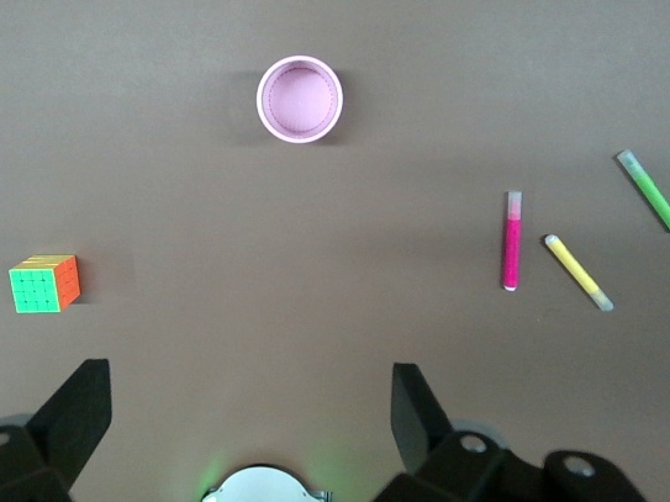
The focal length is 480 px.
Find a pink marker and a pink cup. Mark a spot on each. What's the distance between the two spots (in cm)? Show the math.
Pink marker: pixel (512, 244), depth ~ 61.3 cm
Pink cup: pixel (301, 98), depth ~ 59.0 cm
Difference in the image plane ~ 32.8 cm
Depth difference = 61.3 - 59.0 = 2.3 cm
Straight-line distance = sqrt(difference in the image plane**2 + depth difference**2) = sqrt(32.8**2 + 2.3**2) = 32.9 cm
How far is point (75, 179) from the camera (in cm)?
63.5
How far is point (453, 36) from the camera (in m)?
0.568
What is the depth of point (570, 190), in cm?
60.2
